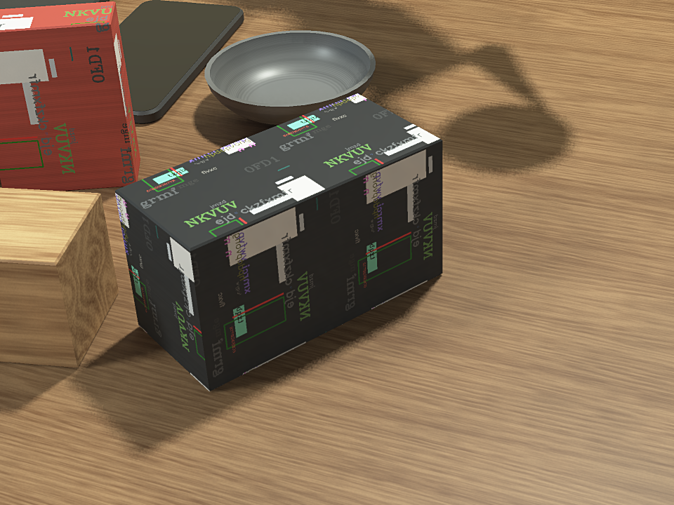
### Estimate depth: the box at (x=283, y=236). (in metres)
0.508 metres

### Estimate depth: the phone at (x=170, y=50). (in metres)
0.781 metres

### Estimate depth: the bowl at (x=288, y=73). (in metres)
0.751 metres

### Estimate depth: point (x=484, y=490). (in metres)
0.468 metres

### Estimate depth: point (x=69, y=78). (in metres)
0.625 metres

### Estimate depth: point (x=2, y=351). (in metres)
0.540 metres

